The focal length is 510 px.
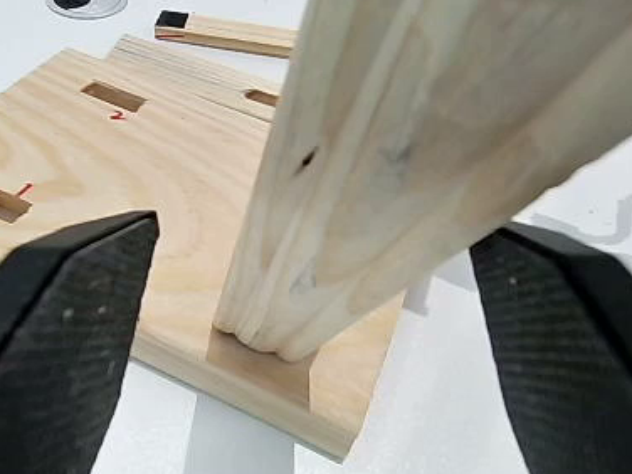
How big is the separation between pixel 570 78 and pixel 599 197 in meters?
0.287

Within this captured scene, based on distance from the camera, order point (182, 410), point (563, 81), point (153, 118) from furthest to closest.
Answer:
1. point (153, 118)
2. point (182, 410)
3. point (563, 81)

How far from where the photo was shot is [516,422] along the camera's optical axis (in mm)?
82

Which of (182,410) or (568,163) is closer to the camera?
(568,163)

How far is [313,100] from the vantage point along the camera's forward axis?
0.080 m

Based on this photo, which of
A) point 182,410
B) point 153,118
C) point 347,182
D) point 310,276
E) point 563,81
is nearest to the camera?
point 563,81

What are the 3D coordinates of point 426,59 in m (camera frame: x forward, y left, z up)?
(0.072, -0.016, 0.025)

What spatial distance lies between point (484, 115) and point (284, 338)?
4.35 inches

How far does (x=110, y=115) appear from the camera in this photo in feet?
0.858

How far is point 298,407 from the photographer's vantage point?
0.188 metres

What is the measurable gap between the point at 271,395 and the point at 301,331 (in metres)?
0.049

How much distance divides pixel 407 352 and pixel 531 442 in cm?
15.8

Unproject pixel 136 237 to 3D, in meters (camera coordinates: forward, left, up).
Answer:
(0.091, 0.032, 0.000)

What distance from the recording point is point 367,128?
7.9cm

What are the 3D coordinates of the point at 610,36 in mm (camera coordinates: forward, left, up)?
(62, -36, 25)

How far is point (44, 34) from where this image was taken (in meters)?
0.334

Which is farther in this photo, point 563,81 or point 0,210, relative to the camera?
point 0,210

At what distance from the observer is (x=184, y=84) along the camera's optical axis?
0.947 ft

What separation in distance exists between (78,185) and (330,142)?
18.3 centimetres

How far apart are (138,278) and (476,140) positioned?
0.206 feet

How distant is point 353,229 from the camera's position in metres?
0.099

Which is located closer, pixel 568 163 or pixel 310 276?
pixel 568 163

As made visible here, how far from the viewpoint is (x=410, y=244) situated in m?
0.095
